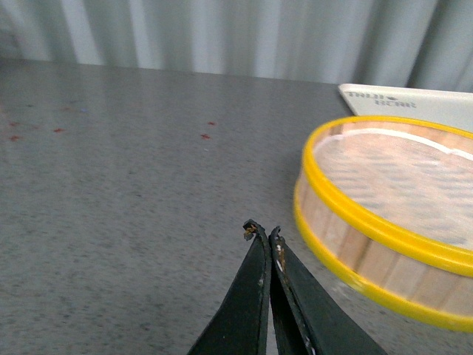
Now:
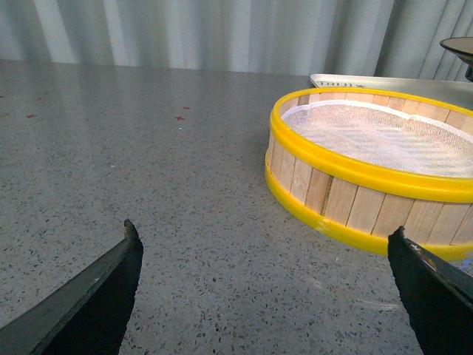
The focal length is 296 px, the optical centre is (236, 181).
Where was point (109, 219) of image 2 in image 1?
[137, 262]
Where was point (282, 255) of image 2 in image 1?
hidden
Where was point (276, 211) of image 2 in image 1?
[306, 259]
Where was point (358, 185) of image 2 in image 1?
[400, 253]
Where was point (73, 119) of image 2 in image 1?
[99, 135]
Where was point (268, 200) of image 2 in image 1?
[298, 244]
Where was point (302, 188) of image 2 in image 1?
[336, 241]
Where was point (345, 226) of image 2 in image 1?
[381, 288]
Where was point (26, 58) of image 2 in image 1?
[53, 59]
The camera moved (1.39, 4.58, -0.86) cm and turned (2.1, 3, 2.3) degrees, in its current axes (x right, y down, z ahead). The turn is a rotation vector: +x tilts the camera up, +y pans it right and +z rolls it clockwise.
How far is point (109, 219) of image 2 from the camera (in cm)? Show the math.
In image 1: (137, 262)
Lens distortion: small
Corrected for the turn = (137, 262) rotated by (-2.1, -3, -2.3) degrees = (122, 280)
Disparity in y = 280 - 219 = 61 px
Pixels from centre = 280 - 181 = 99 px
Depth = (focal length * move down - pixels from centre * move ahead) / disparity = (296 * 4.58 - 99 * (-0.86)) / 61 = (1355.68 - (-85.14)) / 61 = 1440.82 / 61 = 23.6 cm
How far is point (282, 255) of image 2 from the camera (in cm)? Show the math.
In image 1: hidden, so can't triangulate
Depth by eye: about 21.1 cm
